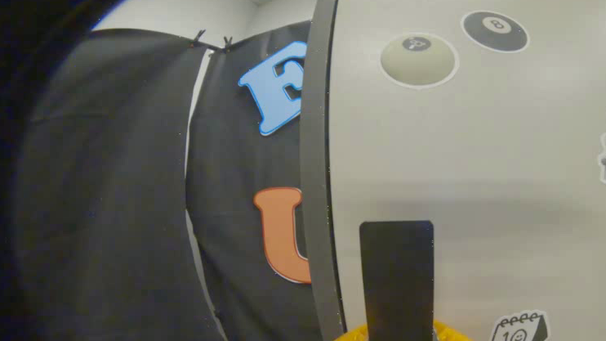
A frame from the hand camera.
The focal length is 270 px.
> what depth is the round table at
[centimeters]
I can't see the round table here.
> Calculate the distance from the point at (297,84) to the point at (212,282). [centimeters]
A string stretched from the point at (297,84) to the point at (212,282) would measure 88.0 centimetres.
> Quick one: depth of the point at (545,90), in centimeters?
From the viewpoint of this photo, the point at (545,90) is 11.6 centimetres away.
